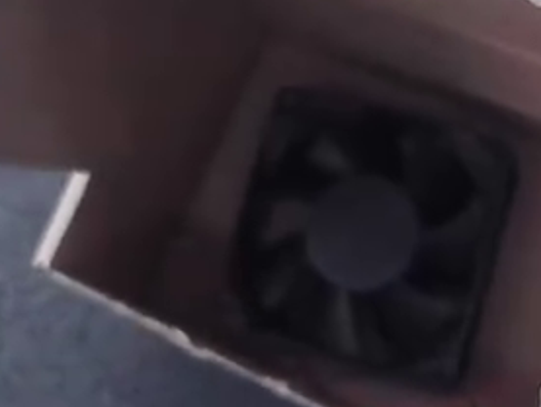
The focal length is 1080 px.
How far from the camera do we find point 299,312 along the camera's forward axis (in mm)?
389

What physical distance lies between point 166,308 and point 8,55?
16.5 centimetres

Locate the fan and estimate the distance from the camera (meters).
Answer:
(375, 241), 0.382 meters

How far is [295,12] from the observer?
1.295ft

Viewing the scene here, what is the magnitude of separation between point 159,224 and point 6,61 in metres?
0.138

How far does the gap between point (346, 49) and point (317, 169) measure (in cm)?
5.0

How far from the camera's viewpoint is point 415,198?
1.267 feet

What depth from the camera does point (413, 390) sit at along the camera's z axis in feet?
1.278

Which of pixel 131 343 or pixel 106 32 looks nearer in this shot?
pixel 106 32

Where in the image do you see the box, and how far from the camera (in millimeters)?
[120,20], 330 millimeters

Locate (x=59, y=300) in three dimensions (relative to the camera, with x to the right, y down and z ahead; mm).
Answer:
(-88, 40, 444)

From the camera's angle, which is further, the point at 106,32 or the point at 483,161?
the point at 483,161

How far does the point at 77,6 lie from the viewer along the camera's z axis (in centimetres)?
30.6

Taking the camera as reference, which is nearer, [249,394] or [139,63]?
[139,63]

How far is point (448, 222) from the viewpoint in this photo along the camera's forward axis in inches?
15.07

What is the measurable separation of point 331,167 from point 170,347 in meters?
0.098

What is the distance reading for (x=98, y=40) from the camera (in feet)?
1.066

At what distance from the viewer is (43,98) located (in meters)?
0.311

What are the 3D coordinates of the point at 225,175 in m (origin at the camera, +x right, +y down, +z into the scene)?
(-0.018, -0.011, 0.435)
